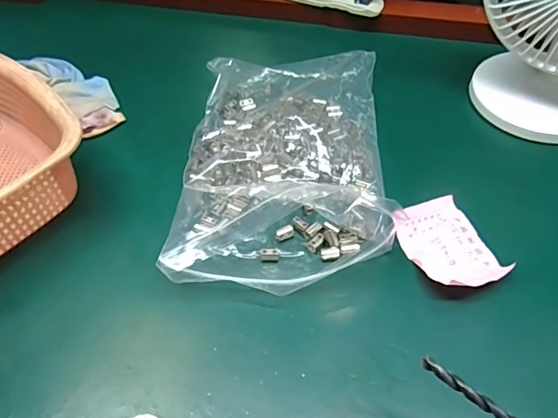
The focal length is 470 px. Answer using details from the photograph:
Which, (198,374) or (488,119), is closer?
(198,374)

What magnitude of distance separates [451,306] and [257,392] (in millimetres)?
156

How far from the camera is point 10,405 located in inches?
12.09

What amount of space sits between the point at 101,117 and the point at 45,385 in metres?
0.272

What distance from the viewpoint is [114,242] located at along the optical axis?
0.388 m

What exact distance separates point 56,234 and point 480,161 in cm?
39.1

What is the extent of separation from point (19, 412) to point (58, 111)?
22.4 centimetres

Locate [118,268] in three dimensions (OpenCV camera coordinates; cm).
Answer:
(-12.7, 4.7, 37.2)

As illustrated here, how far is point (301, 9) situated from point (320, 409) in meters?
0.472

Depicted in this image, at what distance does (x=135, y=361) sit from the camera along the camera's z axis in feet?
1.062

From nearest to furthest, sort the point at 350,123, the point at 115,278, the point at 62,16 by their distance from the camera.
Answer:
the point at 115,278 < the point at 350,123 < the point at 62,16

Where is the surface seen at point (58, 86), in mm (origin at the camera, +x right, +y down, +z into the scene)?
(-235, -130, 497)

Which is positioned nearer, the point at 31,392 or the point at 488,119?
the point at 31,392

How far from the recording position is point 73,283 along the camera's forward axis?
361mm

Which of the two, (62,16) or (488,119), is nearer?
(488,119)

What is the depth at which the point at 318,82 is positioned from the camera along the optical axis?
51.5cm

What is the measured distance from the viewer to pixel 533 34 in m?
0.424

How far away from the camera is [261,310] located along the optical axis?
0.350 m

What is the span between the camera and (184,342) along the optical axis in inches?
13.09

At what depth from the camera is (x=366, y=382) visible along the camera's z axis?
12.34 inches

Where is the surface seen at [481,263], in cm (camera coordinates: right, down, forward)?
(15.8, 4.2, 36.4)

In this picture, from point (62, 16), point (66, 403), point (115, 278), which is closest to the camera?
point (66, 403)

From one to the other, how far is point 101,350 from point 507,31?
439 millimetres
